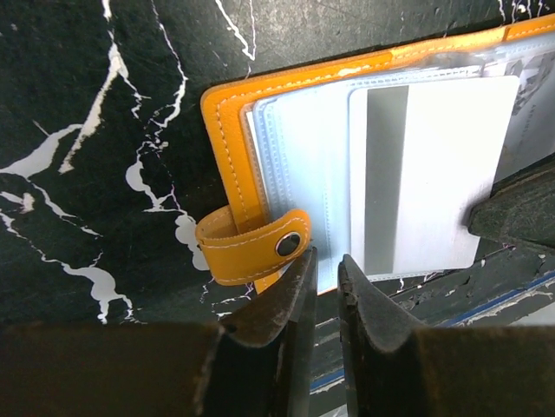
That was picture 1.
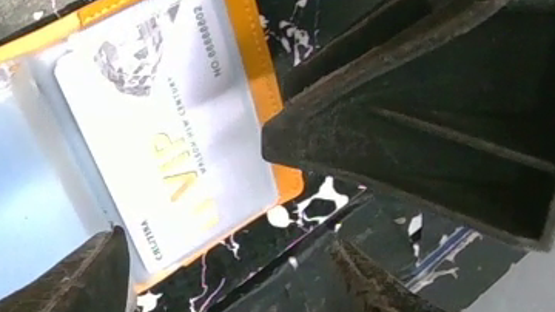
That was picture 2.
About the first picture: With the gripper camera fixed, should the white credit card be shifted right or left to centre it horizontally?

Left

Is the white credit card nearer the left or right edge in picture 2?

Left

